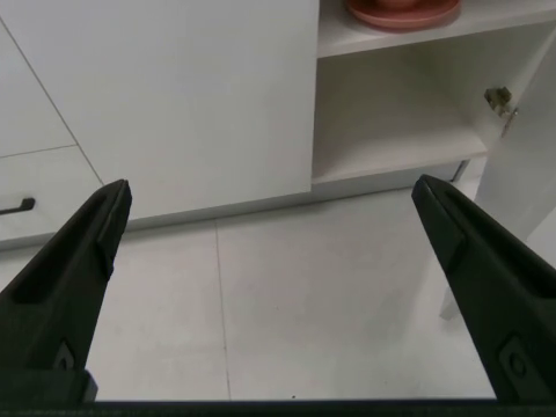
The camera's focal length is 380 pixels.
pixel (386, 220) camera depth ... 88.1 centimetres.
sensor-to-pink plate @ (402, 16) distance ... 59.1 centimetres.
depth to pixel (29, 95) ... 51.2 centimetres.
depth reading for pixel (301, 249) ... 84.0 centimetres.
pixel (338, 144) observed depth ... 85.2 centimetres.
